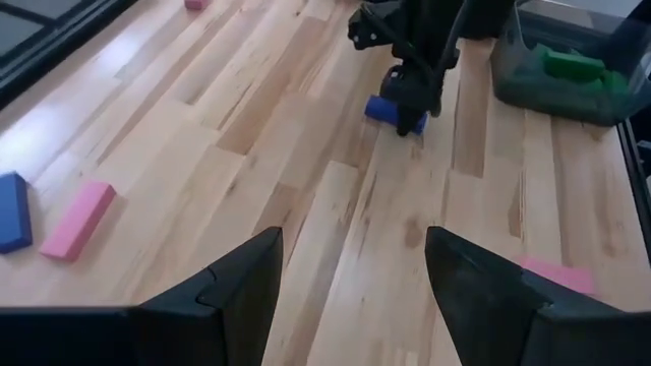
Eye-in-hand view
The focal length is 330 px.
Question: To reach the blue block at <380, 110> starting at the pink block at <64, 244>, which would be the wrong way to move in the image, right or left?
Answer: left

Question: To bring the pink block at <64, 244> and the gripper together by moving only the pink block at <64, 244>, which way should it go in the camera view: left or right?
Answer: right

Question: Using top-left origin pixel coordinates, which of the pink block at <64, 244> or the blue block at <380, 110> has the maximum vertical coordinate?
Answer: the pink block

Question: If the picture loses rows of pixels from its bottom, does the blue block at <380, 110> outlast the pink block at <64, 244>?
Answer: yes

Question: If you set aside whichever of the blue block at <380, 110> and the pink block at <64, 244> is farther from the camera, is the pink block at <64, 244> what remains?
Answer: yes

